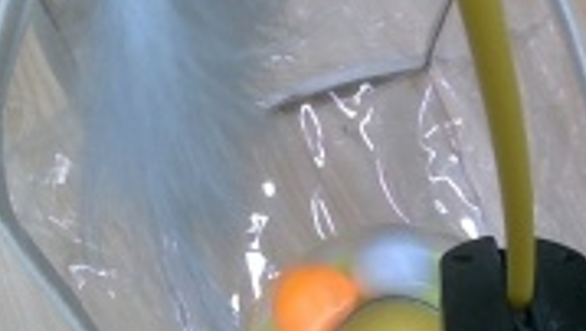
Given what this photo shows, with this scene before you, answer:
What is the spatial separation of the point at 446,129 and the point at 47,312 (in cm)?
25.5

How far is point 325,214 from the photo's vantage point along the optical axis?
43.6 centimetres

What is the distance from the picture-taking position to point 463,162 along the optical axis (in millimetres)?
448

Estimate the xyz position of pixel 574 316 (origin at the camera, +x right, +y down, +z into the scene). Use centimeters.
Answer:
(3.5, 1.8, 8.2)

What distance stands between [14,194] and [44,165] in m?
0.022

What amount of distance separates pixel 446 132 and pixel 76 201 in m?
0.222

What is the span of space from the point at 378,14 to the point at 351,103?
0.066 metres

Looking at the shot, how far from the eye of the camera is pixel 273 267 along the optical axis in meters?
0.425

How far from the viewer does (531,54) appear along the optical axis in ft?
1.555

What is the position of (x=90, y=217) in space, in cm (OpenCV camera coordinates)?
(-11.1, 3.1, 43.5)

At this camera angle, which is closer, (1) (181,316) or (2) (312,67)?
(1) (181,316)

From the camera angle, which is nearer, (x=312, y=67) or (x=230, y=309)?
(x=230, y=309)

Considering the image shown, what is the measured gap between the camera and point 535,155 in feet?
1.479

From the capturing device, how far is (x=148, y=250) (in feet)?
1.405

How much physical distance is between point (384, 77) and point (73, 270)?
0.217 meters

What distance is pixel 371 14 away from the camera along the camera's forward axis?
0.480 meters

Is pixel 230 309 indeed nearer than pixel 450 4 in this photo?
Yes

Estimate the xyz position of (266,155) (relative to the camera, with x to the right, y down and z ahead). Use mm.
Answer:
(-14, -5, 447)

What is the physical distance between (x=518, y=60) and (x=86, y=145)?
0.275 metres

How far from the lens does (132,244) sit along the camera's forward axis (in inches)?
16.93

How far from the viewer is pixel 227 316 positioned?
41.6 cm
